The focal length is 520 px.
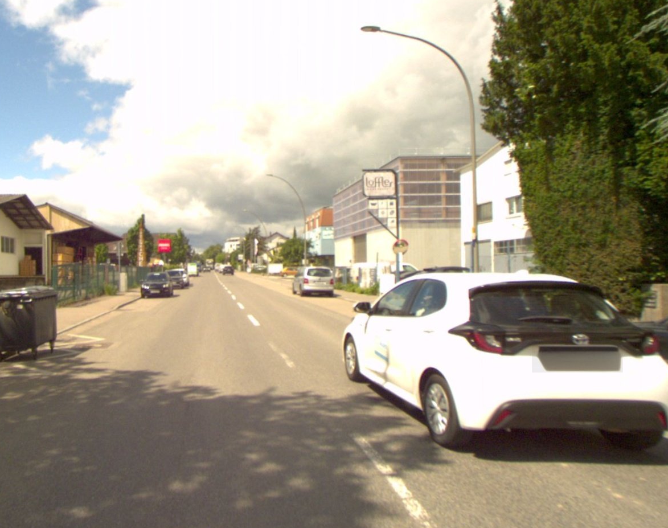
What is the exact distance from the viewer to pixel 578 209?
43.0 ft

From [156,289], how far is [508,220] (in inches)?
976

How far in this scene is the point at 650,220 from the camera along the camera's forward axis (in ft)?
38.4

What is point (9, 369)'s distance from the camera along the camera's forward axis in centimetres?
813

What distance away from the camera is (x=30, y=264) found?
3673 cm

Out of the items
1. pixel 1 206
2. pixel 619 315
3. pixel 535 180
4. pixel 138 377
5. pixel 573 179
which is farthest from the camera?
pixel 1 206

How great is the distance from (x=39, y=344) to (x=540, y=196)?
12028 mm

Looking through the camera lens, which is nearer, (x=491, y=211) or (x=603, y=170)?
(x=603, y=170)

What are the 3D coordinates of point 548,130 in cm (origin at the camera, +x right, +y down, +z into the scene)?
(463, -306, 1369)

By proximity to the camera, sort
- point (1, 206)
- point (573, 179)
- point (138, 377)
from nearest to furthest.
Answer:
point (138, 377)
point (573, 179)
point (1, 206)

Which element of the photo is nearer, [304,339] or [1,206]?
[304,339]

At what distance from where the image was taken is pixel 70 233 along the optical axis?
46.1m

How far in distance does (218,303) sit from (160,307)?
272cm

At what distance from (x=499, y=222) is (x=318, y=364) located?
34.0 metres

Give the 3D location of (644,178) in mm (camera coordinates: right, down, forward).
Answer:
(5410, -1555, 11355)

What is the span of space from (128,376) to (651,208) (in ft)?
33.3

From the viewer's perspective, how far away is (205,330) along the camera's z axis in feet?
43.4

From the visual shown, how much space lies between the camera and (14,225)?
117 ft

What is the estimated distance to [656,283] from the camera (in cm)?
1205

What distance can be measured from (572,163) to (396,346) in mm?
9128

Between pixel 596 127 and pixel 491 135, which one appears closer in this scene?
pixel 596 127

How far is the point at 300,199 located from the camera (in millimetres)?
47558

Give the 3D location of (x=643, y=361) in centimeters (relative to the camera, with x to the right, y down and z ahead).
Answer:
(176, 59, 368)
